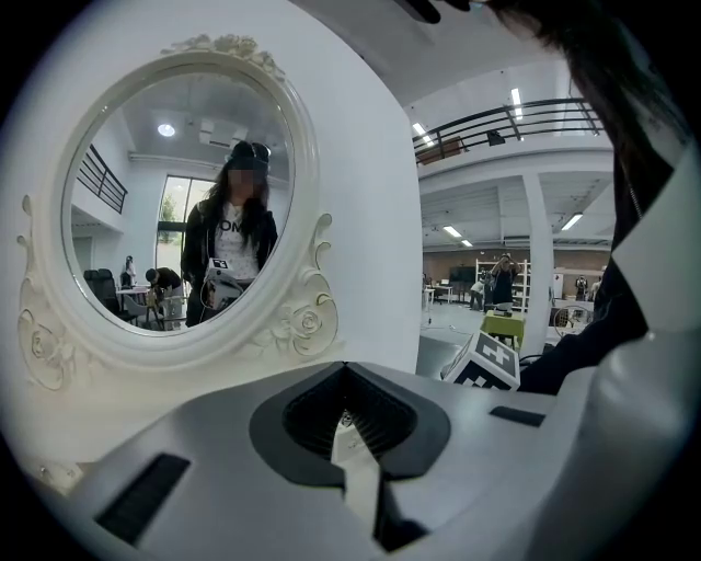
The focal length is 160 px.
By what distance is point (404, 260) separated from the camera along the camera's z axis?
0.64 metres

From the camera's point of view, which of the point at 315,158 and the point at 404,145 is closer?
the point at 315,158

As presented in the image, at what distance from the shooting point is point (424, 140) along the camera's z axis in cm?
254.8

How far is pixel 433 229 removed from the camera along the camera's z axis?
420.7 cm

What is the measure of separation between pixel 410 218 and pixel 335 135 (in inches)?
18.25

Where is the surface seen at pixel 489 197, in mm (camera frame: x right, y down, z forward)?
(2590, -1491, 2290)

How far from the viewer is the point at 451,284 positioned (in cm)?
497.3

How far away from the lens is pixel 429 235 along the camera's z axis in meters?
4.36

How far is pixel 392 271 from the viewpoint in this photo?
0.57 m

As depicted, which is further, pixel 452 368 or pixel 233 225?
pixel 233 225

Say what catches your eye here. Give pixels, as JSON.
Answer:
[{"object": "oval mirror", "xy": [175, 208]}]

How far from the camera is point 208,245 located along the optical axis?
226mm

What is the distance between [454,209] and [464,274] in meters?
2.54

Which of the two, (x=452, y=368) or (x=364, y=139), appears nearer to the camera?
(x=452, y=368)

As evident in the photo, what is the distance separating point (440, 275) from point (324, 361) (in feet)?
18.92

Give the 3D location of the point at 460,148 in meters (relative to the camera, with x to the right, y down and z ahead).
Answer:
(1.954, -2.263, 2.072)

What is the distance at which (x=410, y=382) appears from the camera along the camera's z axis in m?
0.07

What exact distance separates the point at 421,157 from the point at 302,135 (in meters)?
3.52
